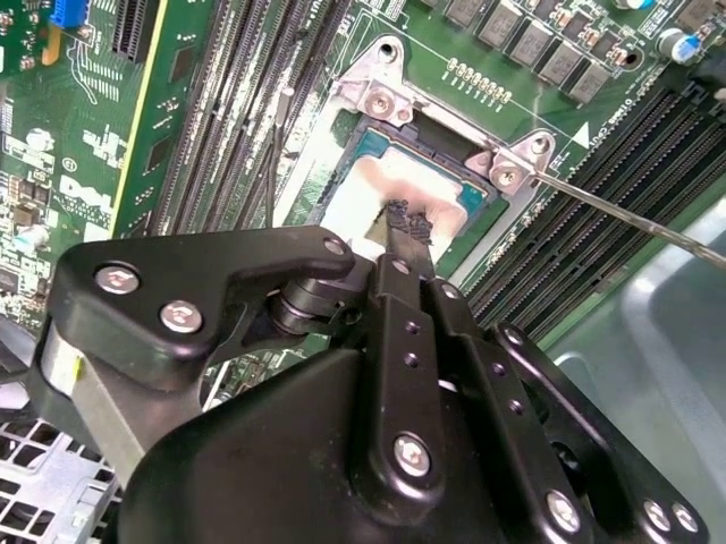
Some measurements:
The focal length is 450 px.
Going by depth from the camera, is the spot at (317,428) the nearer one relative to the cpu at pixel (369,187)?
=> Yes.
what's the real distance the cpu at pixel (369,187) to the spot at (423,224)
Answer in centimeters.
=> About 2.2 cm.
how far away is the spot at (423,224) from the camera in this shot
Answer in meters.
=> About 0.153 m.
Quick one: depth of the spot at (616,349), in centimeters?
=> About 16.3 cm.
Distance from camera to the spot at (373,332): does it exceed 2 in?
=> Yes.
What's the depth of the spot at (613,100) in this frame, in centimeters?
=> About 13.3 cm.
